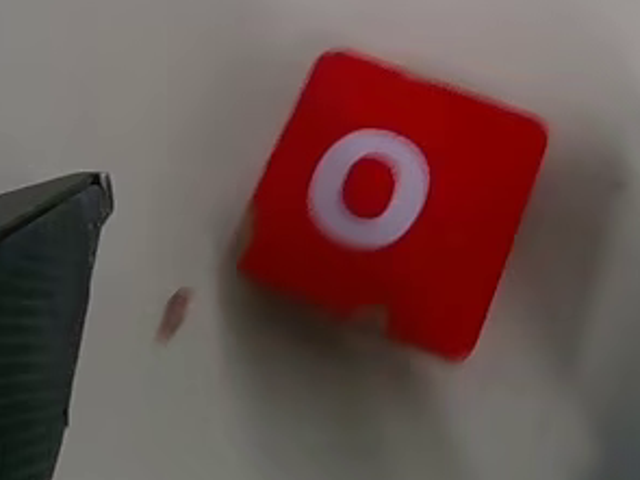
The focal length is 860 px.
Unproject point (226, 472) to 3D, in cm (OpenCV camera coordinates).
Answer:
(-1.2, 2.9, 11.5)

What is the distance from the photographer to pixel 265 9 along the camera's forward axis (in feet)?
0.419

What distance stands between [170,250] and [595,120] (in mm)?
62

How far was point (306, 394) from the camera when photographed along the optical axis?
11.7 centimetres

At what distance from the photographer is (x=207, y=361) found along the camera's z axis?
119mm

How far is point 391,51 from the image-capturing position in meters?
0.123

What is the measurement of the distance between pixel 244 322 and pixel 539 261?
0.041 metres

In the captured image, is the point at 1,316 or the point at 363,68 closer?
the point at 1,316

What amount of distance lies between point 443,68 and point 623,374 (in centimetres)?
4.8

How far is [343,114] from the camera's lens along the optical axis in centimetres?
10.8

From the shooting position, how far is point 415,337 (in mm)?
104

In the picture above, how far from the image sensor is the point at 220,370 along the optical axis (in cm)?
11.8

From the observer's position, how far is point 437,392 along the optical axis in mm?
114

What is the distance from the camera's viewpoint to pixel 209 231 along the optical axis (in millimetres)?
123

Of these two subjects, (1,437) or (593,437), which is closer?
(1,437)

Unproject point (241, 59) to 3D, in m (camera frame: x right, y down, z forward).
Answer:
(-0.012, -0.027, 0.127)

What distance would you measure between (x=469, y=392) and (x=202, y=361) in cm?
3.6

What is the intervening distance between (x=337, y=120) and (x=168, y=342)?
3.8 centimetres

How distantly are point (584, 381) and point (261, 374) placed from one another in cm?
4.2

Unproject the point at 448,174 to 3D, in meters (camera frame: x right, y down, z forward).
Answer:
(0.016, -0.008, 0.105)

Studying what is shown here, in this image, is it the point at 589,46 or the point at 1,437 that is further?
the point at 589,46
